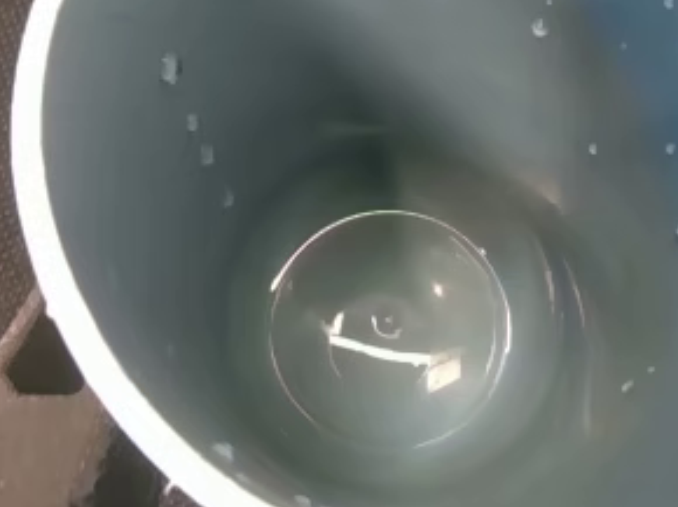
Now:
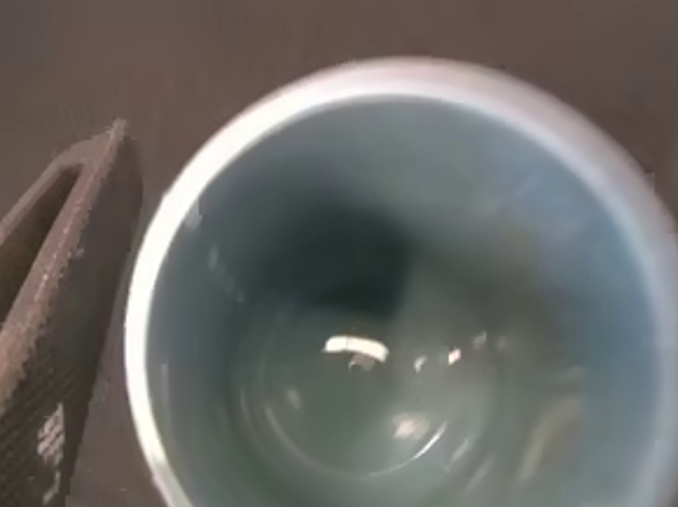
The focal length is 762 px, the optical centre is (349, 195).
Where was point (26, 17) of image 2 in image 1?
out of view
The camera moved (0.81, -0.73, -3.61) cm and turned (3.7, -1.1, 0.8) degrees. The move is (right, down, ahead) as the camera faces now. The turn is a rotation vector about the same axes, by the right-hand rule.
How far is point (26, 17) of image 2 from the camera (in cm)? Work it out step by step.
Match in image 1: out of view, so can't triangulate
Estimated depth ~ 21.1 cm
